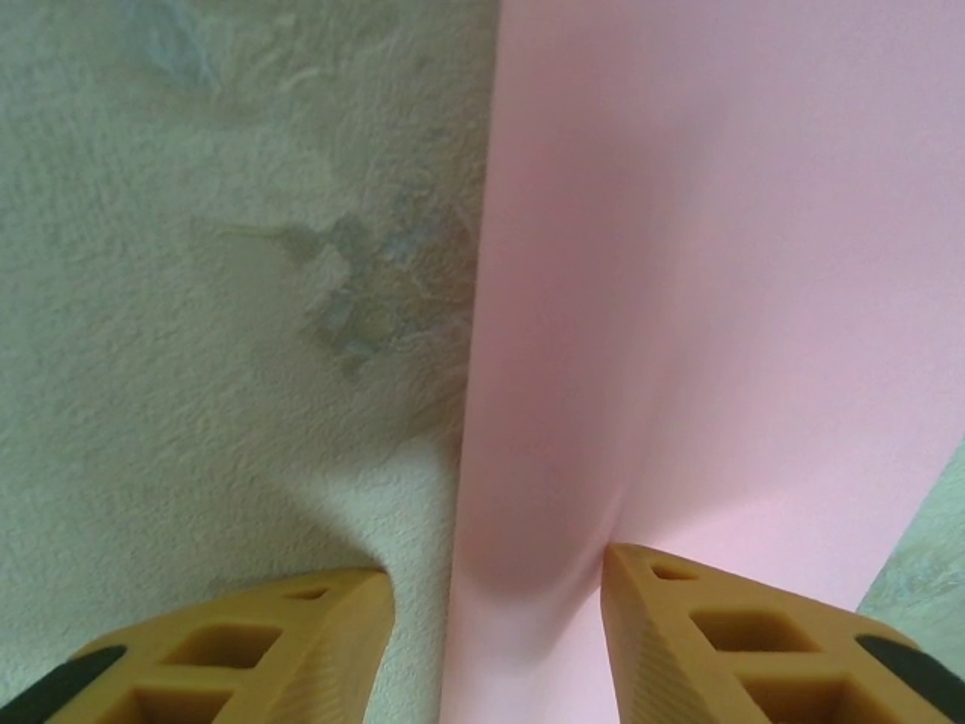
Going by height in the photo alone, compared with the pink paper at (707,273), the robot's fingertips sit lower.
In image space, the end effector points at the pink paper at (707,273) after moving up.
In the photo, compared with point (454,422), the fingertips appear lower.
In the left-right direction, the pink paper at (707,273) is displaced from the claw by 27 millimeters right.
